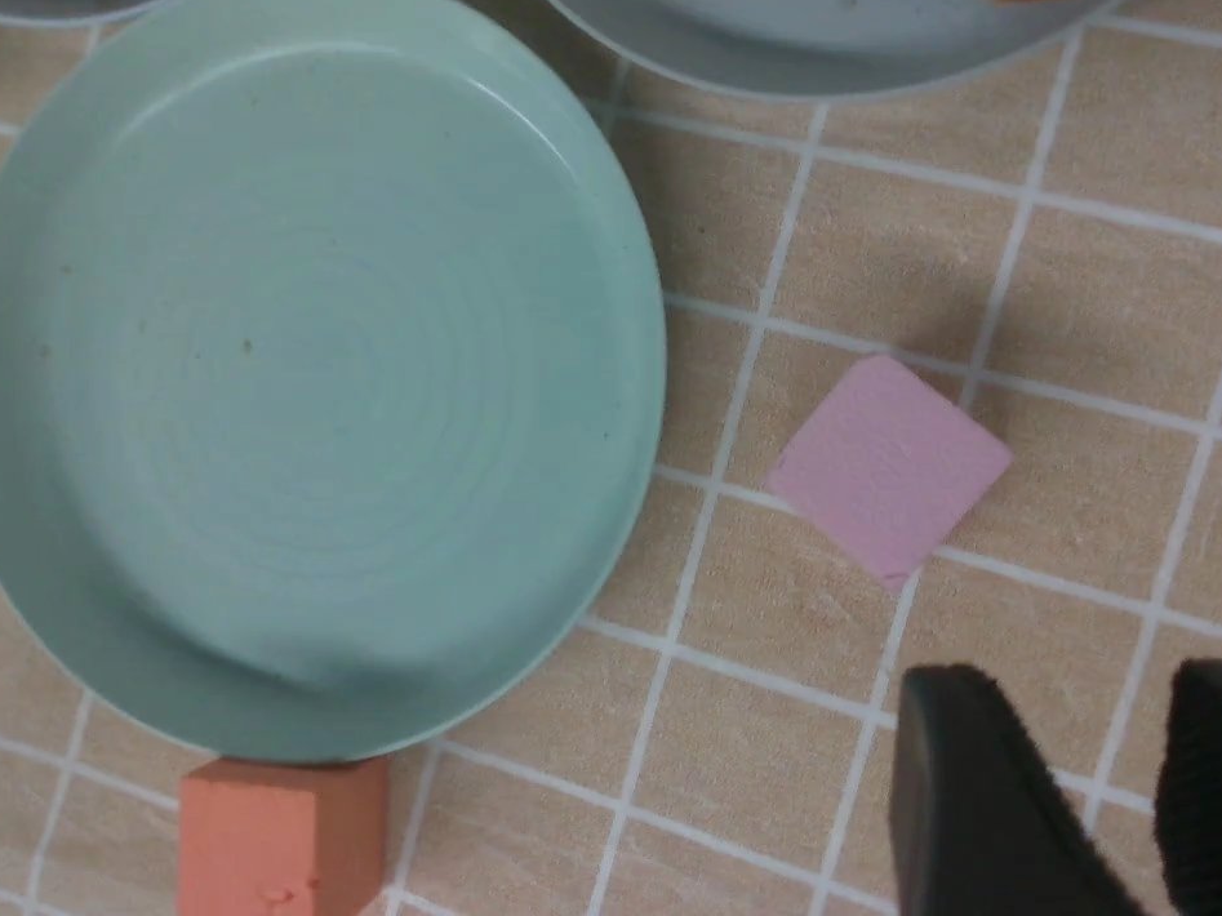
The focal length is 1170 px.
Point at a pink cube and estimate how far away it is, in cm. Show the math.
Location: (893, 462)
Edge pixels: (817, 409), (955, 524)
Size in the image = √((955 − 817)² + (524 − 409)²) = 180 px
True size ≈ 3.4 cm
Depth = focal length × true size ÷ size in the image = 1170 × 3.4 ÷ 180 = 22.1 cm
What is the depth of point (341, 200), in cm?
29.2
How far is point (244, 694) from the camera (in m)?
0.291
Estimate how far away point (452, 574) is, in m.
0.284
